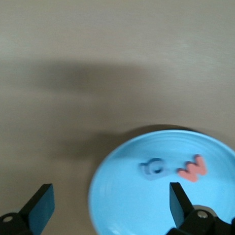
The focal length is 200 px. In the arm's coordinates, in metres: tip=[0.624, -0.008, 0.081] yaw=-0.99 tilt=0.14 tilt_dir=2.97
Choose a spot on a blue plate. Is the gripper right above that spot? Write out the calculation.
Blue plate: at (129, 204)
Going straight down, the gripper lands at: (120, 153)
Offset right in the image ≈ 0.009 m
Offset up in the image ≈ -0.079 m
Image right, in the arm's axes = (cos(yaw), sin(yaw)) = (cos(-0.99), sin(-0.99)) = (0.549, -0.836)
Image up, in the arm's axes = (-sin(yaw), cos(yaw)) = (0.836, 0.549)
Move = offset right × image right + offset up × image up = 0.009 × (0.549, -0.836) + (-0.079) × (0.836, 0.549) = (-0.061, -0.051) m
New position = tip + move = (0.624, -0.008) + (-0.061, -0.051) = (0.563, -0.059) m
Distance to move = √((-0.061)² + (-0.051)²) = 0.080 m
Lined up (within 0.02 m)? 0.080 ≥ 0.02, so no
